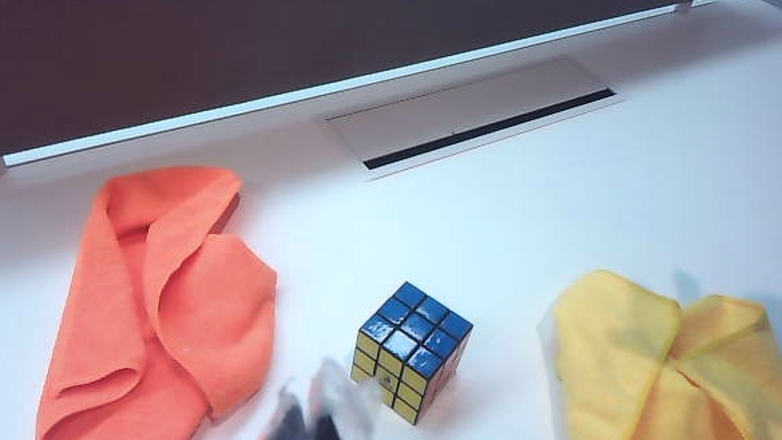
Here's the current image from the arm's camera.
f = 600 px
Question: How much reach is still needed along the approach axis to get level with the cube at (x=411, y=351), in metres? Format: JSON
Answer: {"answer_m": 0.229}

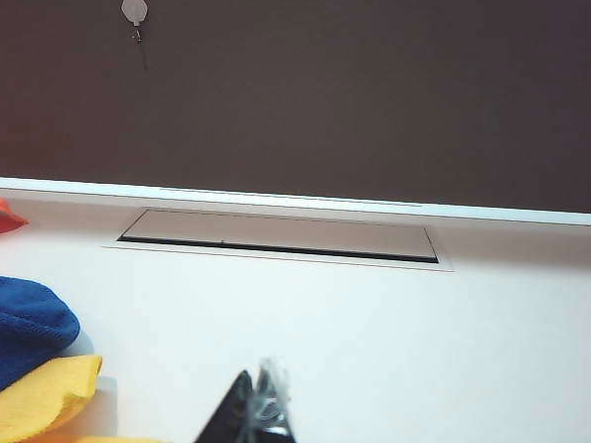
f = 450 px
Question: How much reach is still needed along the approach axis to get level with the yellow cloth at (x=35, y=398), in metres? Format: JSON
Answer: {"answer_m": 0.103}

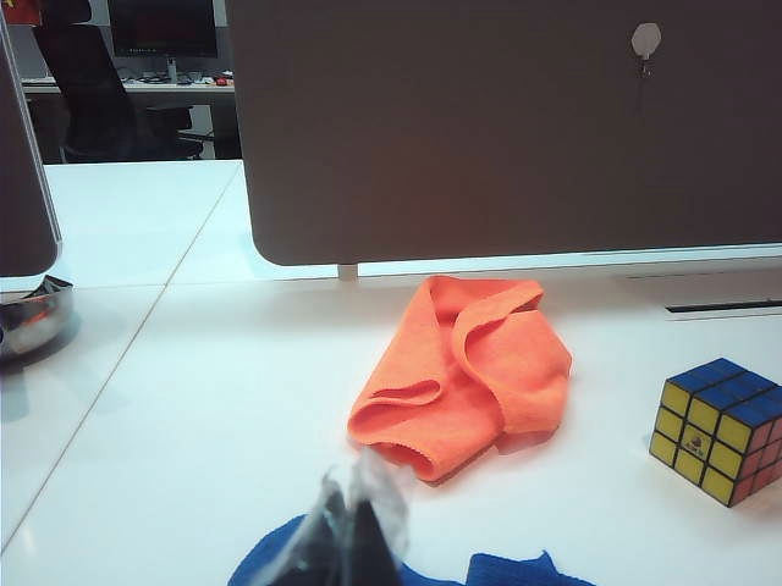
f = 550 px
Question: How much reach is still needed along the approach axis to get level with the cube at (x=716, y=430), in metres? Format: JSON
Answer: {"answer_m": 0.183}

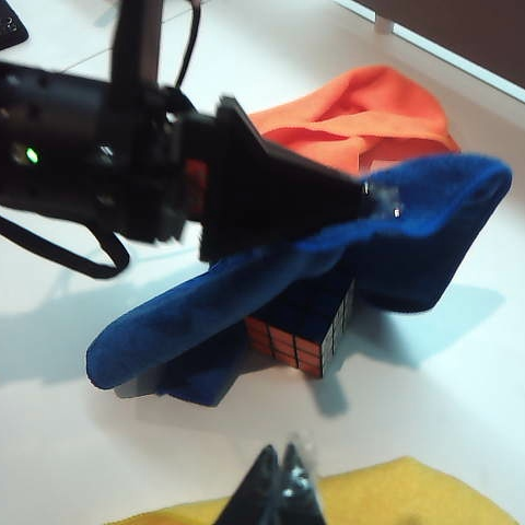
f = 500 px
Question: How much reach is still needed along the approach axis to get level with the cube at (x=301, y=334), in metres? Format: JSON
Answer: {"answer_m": 0.181}

